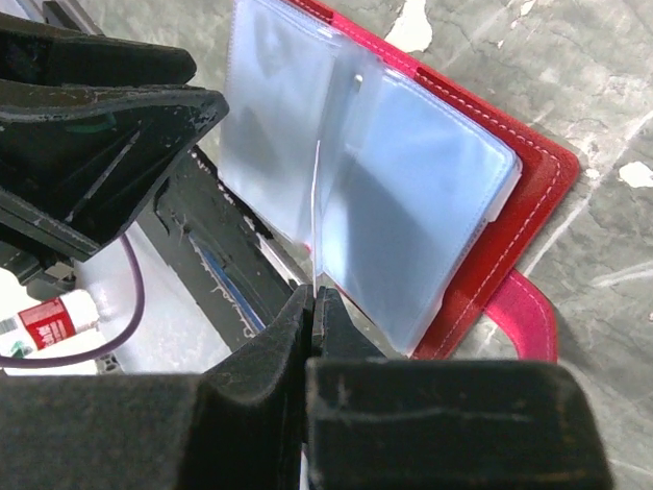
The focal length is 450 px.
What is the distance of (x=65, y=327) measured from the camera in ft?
2.127

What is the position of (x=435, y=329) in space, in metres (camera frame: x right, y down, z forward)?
(0.041, 0.032, 0.169)

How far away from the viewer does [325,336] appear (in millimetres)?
97

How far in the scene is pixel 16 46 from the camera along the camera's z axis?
160mm

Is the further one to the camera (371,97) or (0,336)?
(0,336)

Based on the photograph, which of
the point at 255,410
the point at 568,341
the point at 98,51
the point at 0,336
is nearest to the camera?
the point at 255,410

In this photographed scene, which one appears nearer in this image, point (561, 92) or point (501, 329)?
point (561, 92)

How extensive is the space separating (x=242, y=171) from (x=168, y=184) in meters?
0.128

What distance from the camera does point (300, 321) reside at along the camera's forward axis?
0.107 metres

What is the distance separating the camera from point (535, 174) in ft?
0.413

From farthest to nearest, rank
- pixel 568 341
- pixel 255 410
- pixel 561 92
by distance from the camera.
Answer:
pixel 568 341 > pixel 561 92 > pixel 255 410

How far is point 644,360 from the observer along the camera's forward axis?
0.403 feet

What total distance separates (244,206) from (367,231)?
0.104 meters

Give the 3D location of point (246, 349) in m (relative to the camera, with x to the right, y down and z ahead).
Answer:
(-0.016, 0.020, 0.088)

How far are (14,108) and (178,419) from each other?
0.132 m

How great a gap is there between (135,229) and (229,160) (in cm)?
22.9

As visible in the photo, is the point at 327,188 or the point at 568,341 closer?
the point at 568,341

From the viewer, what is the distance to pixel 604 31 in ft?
0.345

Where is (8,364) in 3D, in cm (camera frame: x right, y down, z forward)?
(-20.0, 7.5, 28.7)

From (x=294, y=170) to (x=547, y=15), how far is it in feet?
0.361

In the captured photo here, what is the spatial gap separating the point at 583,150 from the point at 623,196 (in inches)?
0.61

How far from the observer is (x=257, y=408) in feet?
0.142

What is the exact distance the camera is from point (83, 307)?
66.0 centimetres
